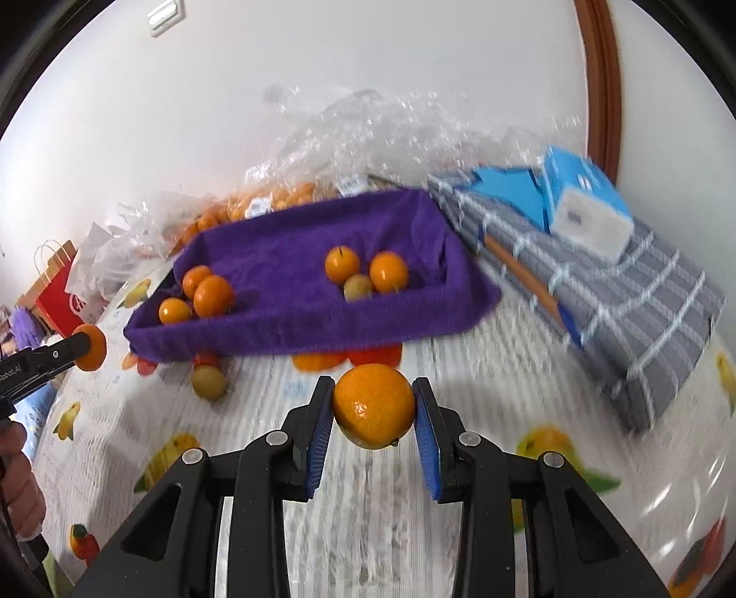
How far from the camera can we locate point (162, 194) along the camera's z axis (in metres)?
0.34

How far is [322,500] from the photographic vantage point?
0.13 metres

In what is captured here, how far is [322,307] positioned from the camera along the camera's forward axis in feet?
0.62

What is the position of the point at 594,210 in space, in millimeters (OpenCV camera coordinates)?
(203, -95, 189)

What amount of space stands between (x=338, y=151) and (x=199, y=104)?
318mm

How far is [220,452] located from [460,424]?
0.16m

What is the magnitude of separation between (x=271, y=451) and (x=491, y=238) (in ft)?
0.76

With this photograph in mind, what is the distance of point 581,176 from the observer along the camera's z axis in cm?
20.4

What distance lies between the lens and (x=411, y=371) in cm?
18.6

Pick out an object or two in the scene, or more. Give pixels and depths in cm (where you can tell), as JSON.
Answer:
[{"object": "yellowish fruit", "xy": [209, 383], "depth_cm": 17.7}, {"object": "folded checked cloth", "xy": [621, 295]}, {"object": "smaller orange", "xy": [374, 406], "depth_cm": 10.2}]

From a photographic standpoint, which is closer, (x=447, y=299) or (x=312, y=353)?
(x=447, y=299)

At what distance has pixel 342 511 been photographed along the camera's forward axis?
0.12 metres

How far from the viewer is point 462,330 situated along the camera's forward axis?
0.643ft

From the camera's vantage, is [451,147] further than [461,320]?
Yes

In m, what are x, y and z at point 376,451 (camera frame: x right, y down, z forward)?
(0.002, 0.080, 0.150)

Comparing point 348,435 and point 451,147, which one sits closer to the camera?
point 348,435

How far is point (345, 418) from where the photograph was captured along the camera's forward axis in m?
0.10

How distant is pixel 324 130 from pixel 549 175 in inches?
14.04
